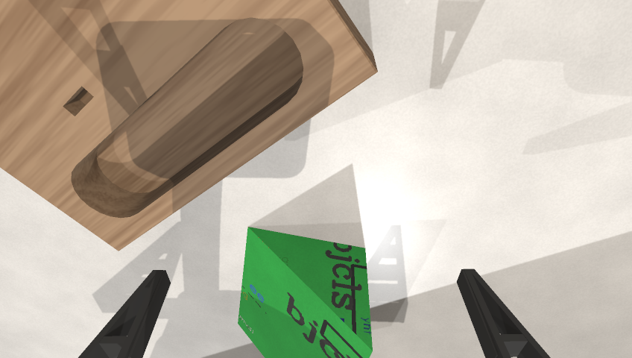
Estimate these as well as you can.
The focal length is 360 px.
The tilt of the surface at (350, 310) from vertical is 0°.
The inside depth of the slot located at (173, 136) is 1.5 centimetres.
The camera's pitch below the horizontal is 56°.
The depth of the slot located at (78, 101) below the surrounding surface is 0.7 centimetres.
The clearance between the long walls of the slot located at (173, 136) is 2.5 centimetres.
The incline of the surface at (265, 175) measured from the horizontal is 0°.
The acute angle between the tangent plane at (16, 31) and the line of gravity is 90°.
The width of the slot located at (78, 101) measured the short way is 0.4 centimetres.
